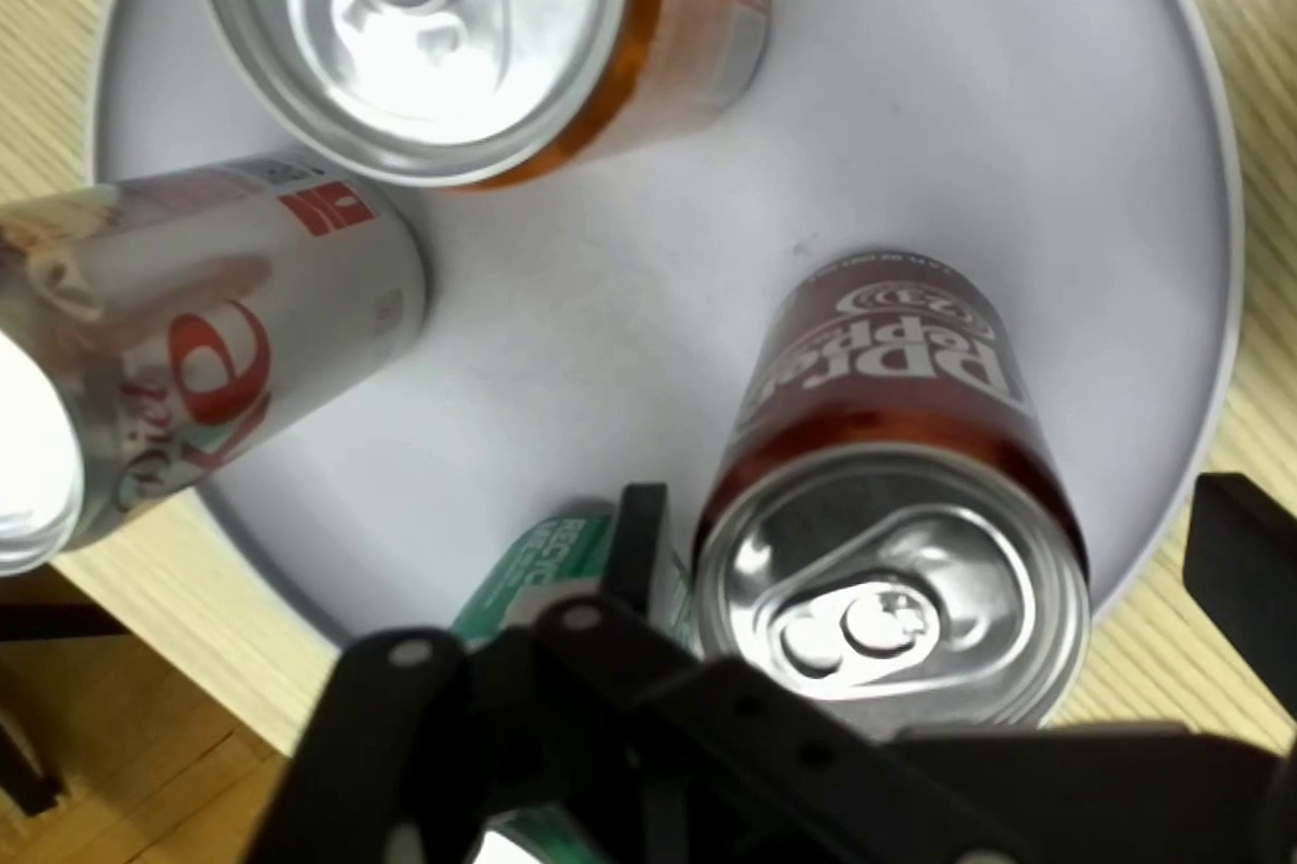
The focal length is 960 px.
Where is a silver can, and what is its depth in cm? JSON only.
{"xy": [138, 317], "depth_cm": 15.5}
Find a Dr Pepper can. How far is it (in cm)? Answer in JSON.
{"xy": [889, 572], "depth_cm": 13.5}
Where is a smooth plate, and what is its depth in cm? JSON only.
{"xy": [978, 123], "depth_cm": 20.4}
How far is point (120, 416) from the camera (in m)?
0.150
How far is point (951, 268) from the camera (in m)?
0.212
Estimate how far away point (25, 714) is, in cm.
139.4
